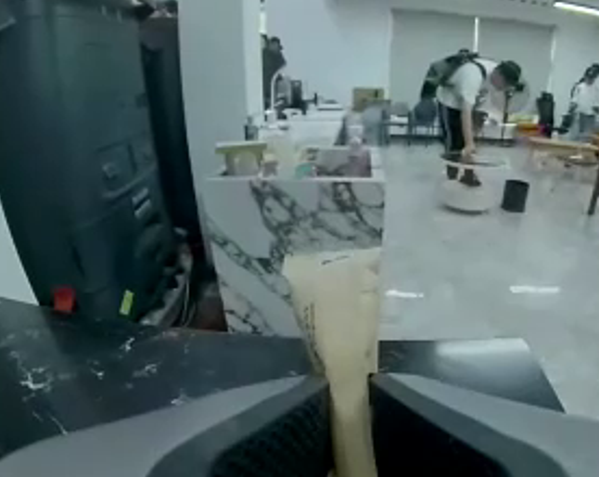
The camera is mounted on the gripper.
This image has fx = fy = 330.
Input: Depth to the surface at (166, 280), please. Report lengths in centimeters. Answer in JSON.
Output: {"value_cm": 111.6}
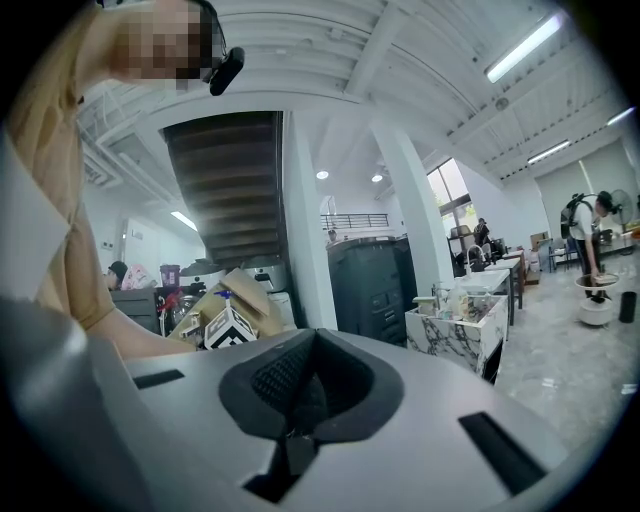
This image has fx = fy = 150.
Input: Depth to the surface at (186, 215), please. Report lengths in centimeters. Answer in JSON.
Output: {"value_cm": 253.6}
